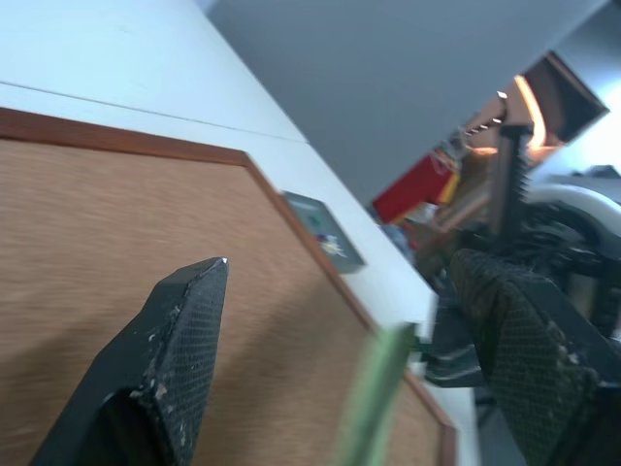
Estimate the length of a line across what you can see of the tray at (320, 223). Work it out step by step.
Actual size: about 10.1 cm
Edge pixels: (298, 194), (356, 271)
Size in the image = sqrt((356 - 298)^2 + (271 - 194)^2) = 96 px
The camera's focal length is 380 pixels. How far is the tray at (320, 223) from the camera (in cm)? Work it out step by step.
Depth = focal length * actual size / size in the image = 380 * 10.1 / 96 = 40.0 cm
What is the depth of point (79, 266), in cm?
14.6
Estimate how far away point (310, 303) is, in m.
0.266
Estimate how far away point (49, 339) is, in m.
0.121
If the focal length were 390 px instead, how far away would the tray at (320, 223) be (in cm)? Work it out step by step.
Depth = focal length * actual size / size in the image = 390 * 10.1 / 96 = 41.0 cm
